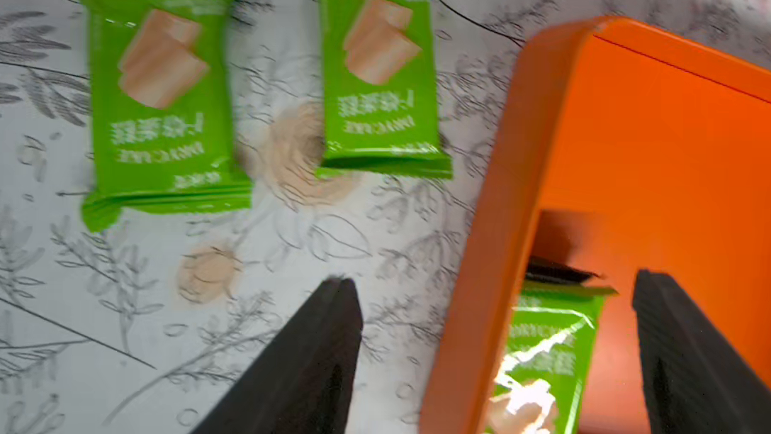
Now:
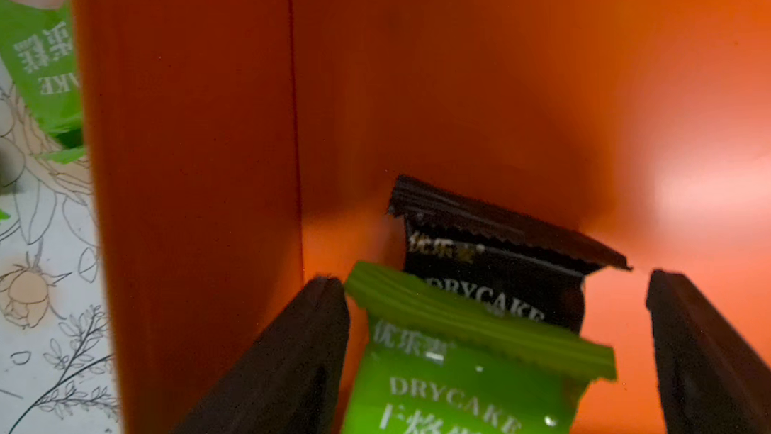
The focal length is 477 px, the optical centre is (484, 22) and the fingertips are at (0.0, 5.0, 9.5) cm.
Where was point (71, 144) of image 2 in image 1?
[328, 165]
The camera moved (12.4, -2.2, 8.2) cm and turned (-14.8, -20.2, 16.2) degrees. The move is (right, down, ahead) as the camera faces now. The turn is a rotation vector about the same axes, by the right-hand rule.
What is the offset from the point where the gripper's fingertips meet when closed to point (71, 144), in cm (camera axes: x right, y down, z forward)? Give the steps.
Same point in image 1: (328, 165)
Lens distortion: small
With the camera's turn undone = (328, 165) rotated by (14.8, 20.2, -16.2) degrees = (528, 47)
Parallax in x = 528 - 71 = 457 px
Pixels from centre = 528 - 484 = 44 px
Depth = (focal length · move right - pixels from centre · move ahead) / parallax = (477 · 12.4 - 44 · 8.2) / 457 = (5914.8 - 360.8) / 457 = 5554 / 457 = 12.2 cm
Right of the camera ≈ -10.6 cm
Down from the camera ≈ 2.9 cm
From the fingertips = (right, down, depth) - fingertips = (-10.6, 2.9, 12.2) - (0.0, 5.0, 9.5) = (-10.6, -2.1, 2.7) cm
Between the fingers? no
